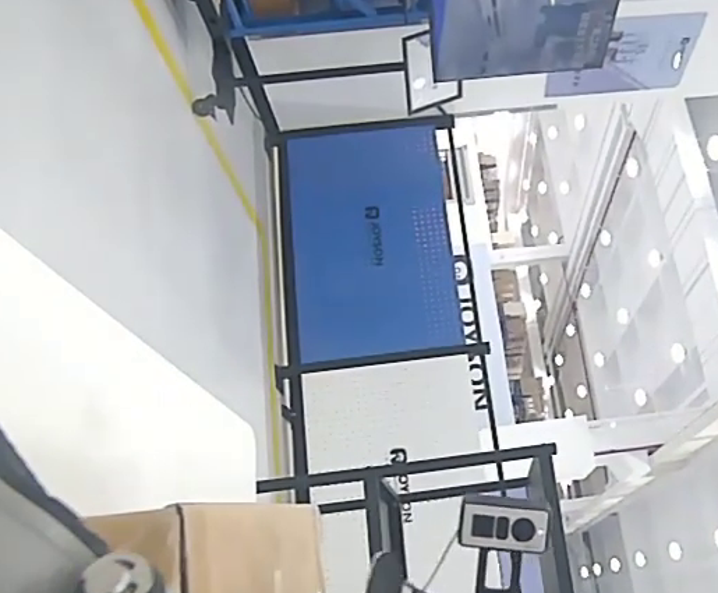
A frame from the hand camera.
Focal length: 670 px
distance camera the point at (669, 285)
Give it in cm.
568.6

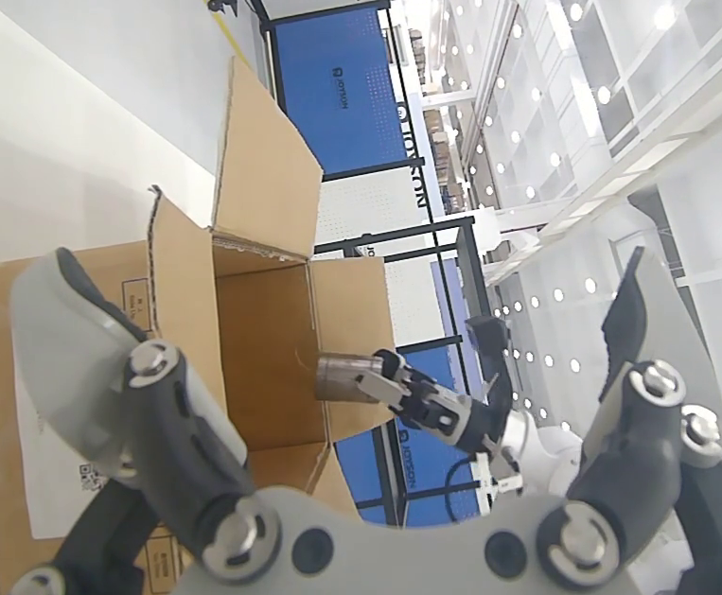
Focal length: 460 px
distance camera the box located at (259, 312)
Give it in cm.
59.0

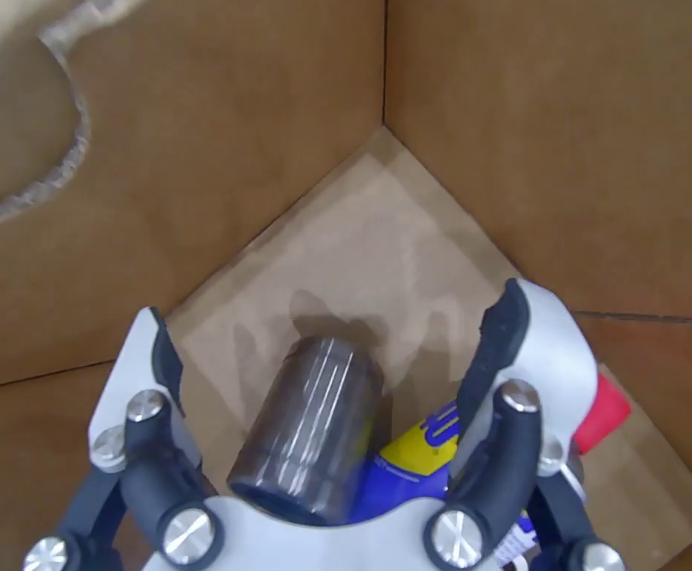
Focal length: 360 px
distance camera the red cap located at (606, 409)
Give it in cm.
14.1

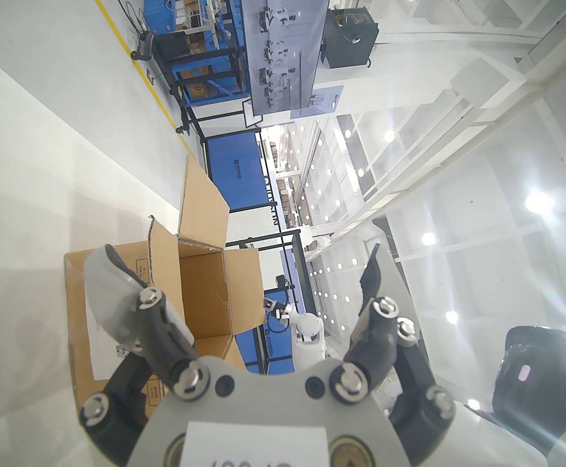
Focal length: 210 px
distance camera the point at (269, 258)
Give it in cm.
328.9

